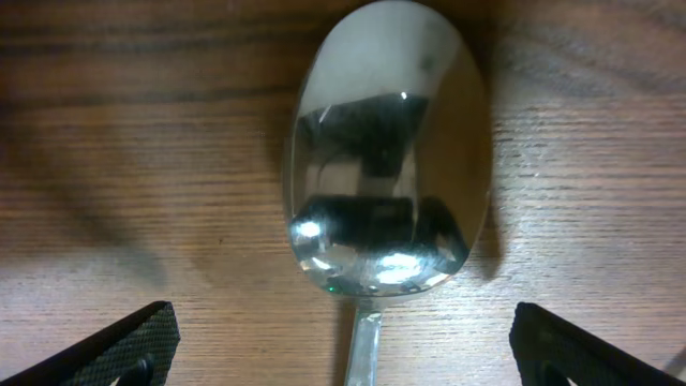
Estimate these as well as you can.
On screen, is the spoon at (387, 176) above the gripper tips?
yes
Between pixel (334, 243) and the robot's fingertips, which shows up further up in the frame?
pixel (334, 243)
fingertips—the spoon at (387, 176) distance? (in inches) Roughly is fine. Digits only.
2
